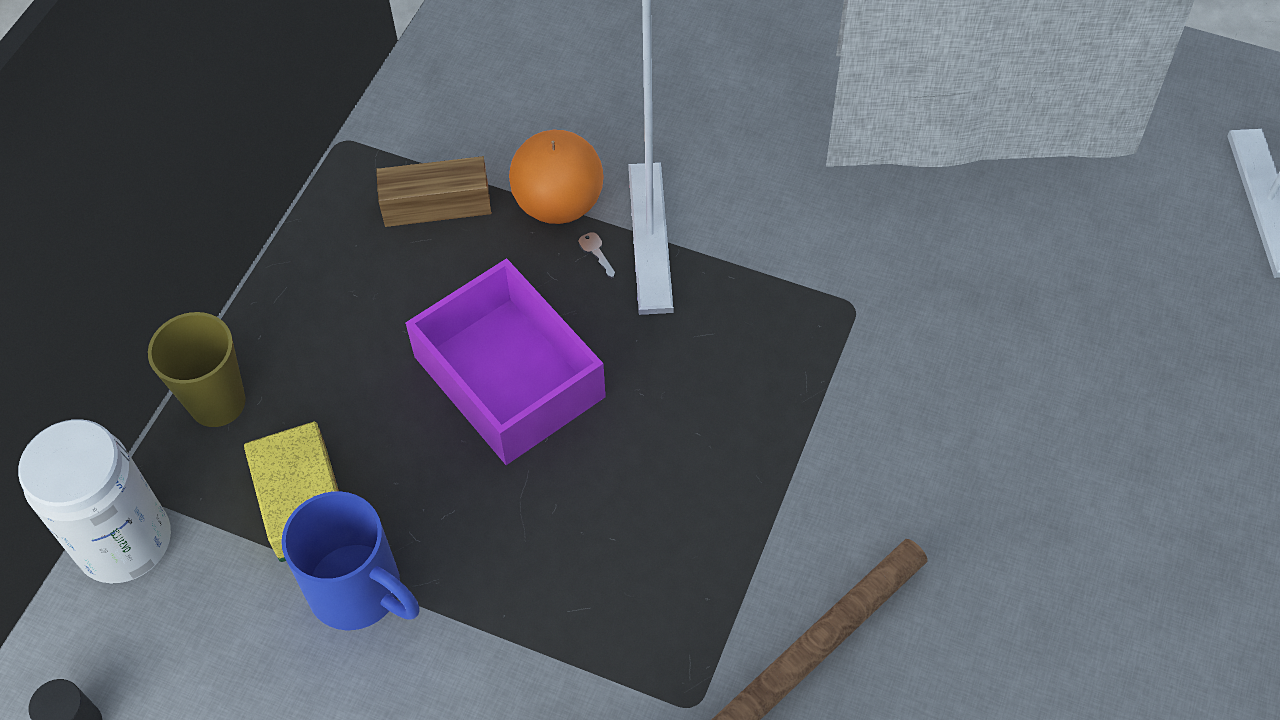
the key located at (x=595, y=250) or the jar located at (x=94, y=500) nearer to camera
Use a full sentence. Comparing the key located at (x=595, y=250) with the jar located at (x=94, y=500), the nearer to the camera is the jar.
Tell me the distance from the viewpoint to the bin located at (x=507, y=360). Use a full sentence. The z-distance from the camera to the bin located at (x=507, y=360) is 1.32 m.
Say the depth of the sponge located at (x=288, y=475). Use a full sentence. The camera's distance to the sponge located at (x=288, y=475) comes out to 1.23 m.
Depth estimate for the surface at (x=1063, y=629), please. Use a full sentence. Along the camera's viewing axis, the surface at (x=1063, y=629) is 1.19 m out.
